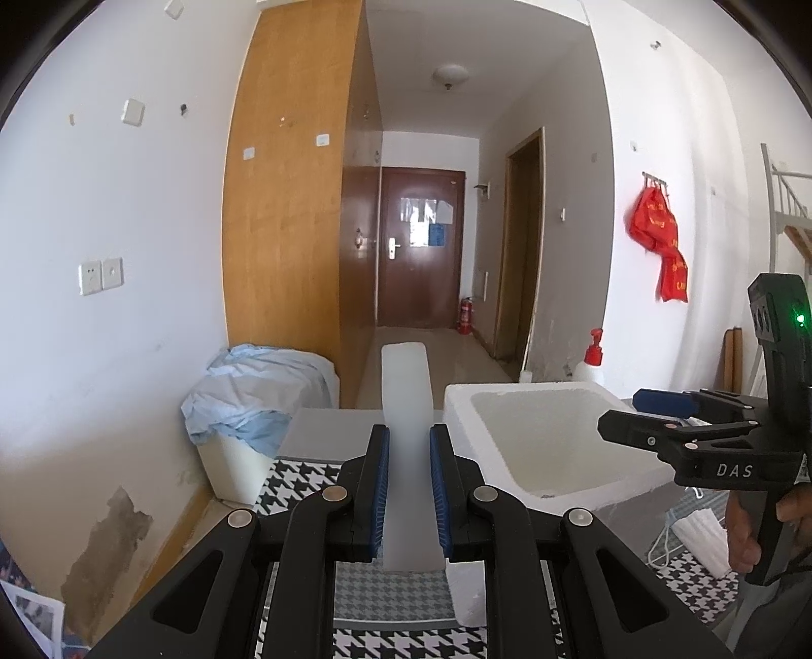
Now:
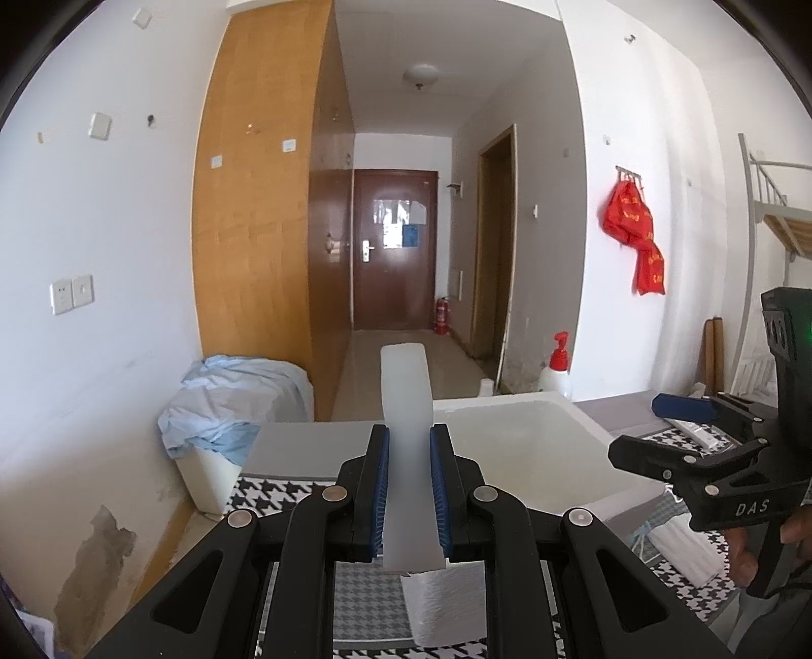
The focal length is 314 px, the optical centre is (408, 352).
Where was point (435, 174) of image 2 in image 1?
[463, 174]
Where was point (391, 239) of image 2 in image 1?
[418, 237]
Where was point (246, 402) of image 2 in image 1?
[273, 391]
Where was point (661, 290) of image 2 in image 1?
[684, 298]
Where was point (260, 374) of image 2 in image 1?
[287, 364]
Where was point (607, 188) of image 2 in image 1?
[634, 194]
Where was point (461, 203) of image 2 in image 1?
[487, 204]
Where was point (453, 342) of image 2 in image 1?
[476, 342]
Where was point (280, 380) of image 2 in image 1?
[308, 371]
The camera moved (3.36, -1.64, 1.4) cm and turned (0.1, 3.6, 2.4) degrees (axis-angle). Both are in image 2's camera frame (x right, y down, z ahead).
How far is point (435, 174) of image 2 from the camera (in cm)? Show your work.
Match in image 1: (463, 174)
Lens distortion: too large to triangulate
Estimated depth ≈ 340.6 cm
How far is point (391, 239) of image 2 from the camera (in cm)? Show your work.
Match in image 1: (418, 237)
Lens distortion: small
With the camera's turn undone = (418, 237) rotated by (-0.1, -3.6, -2.4) degrees = (393, 238)
Parallax in x = 393 - 391 = 2 px, too small to triangulate
Estimated depth ≈ 362.3 cm
